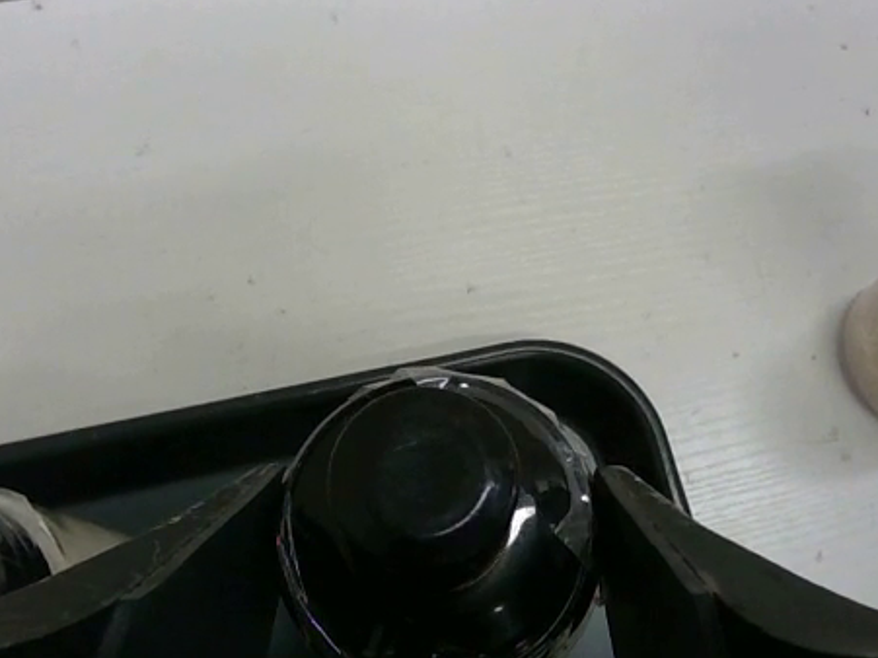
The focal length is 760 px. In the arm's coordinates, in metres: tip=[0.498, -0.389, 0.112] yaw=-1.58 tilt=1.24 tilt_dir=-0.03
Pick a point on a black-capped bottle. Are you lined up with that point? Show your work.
Black-capped bottle: at (437, 516)
Going straight down, the gripper lands at: (440, 484)
Gap right in the picture: about -0.002 m
Gap up in the picture: about -0.013 m
Picture right, in the arm's axes = (cos(yaw), sin(yaw)) = (cos(-1.58), sin(-1.58)) = (-0.009, -1.000)
Picture up, in the arm's axes = (-sin(yaw), cos(yaw)) = (1.000, -0.009)
Move = gap right * picture right + gap up * picture up = -0.002 * (-0.009, -1.000) + (-0.013) * (1.000, -0.009) = (-0.013, 0.002) m
Target = tip + move = (0.498, -0.389) + (-0.013, 0.002) = (0.485, -0.387) m
Length of the move = sqrt((-0.013)^2 + 0.002^2) = 0.013 m
Lined up (within 0.02 m)? 0.013 < 0.02, so yes
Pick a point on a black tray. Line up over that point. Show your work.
Black tray: at (625, 400)
Going straight down, the gripper lands at: (440, 484)
Gap right in the picture: about 0.058 m
Gap up in the picture: about 0.043 m
Picture right, in the arm's axes = (cos(yaw), sin(yaw)) = (cos(-1.58), sin(-1.58)) = (-0.009, -1.000)
Picture up, in the arm's axes = (-sin(yaw), cos(yaw)) = (1.000, -0.009)
Move = gap right * picture right + gap up * picture up = 0.058 * (-0.009, -1.000) + 0.043 * (1.000, -0.009) = (0.042, -0.058) m
Target = tip + move = (0.498, -0.389) + (0.042, -0.058) = (0.540, -0.447) m
Length of the move = sqrt(0.042^2 + (-0.058)^2) = 0.072 m
Lined up already (within 0.02 m)? 0.072 >= 0.02, so no
